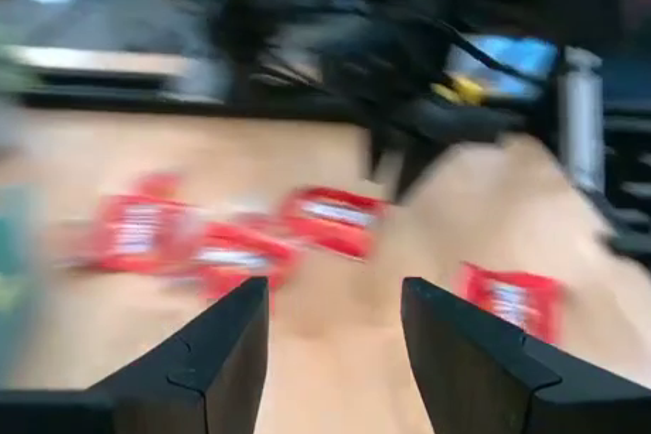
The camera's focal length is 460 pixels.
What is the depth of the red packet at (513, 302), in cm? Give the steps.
Physical span ≈ 6.9 cm
Edge pixels: (461, 292), (557, 311)
Span in the image = √((557 − 461)² + (311 − 292)²) = 98 px
Depth = focal length × physical span ÷ span in the image = 460 × 6.9 ÷ 98 = 32.4 cm
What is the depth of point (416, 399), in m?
0.285
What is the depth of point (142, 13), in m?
3.317
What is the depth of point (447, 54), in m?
0.329
